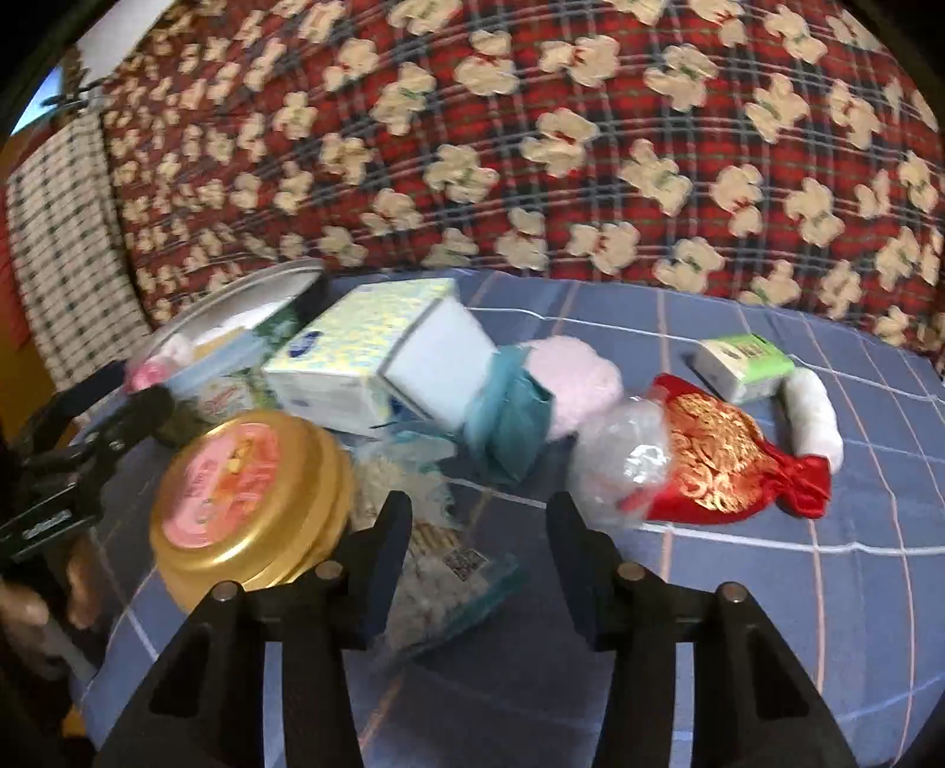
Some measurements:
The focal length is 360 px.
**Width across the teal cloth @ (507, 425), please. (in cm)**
Around 3.7 centimeters

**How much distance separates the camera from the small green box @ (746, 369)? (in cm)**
Around 18.7 centimeters

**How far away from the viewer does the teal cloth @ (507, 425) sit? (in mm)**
Around 166 millimeters

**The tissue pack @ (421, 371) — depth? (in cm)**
Around 18.1 centimeters

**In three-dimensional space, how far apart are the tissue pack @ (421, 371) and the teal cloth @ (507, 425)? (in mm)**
Around 52 millimeters

